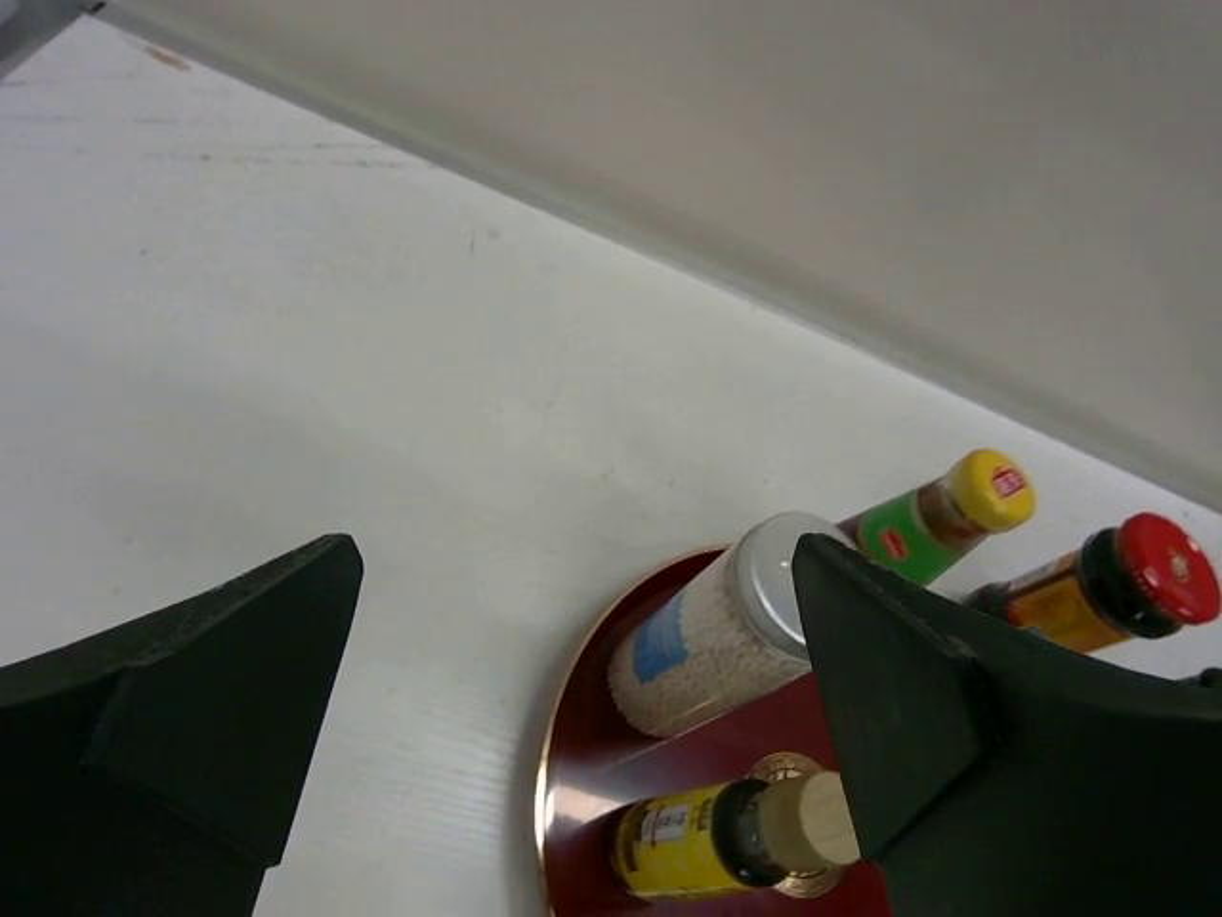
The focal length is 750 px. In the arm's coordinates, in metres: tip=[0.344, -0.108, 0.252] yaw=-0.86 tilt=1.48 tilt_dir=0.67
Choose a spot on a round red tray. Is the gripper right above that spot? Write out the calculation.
Round red tray: at (600, 765)
Spot straight below the gripper: (378, 780)
Offset right in the image ≈ 0.105 m
Offset up in the image ≈ 0.014 m
Image right, in the arm's axes = (cos(yaw), sin(yaw)) = (cos(-0.86), sin(-0.86)) = (0.652, -0.758)
Image up, in the arm's axes = (-sin(yaw), cos(yaw)) = (0.758, 0.652)
Move = offset right × image right + offset up × image up = 0.105 × (0.652, -0.758) + 0.014 × (0.758, 0.652) = (0.079, -0.070) m
New position = tip + move = (0.344, -0.108) + (0.079, -0.070) = (0.423, -0.178) m
Length of the move = √(0.079² + (-0.070)²) = 0.106 m
Lined up (within 0.02 m)? 0.106 ≥ 0.02, so no
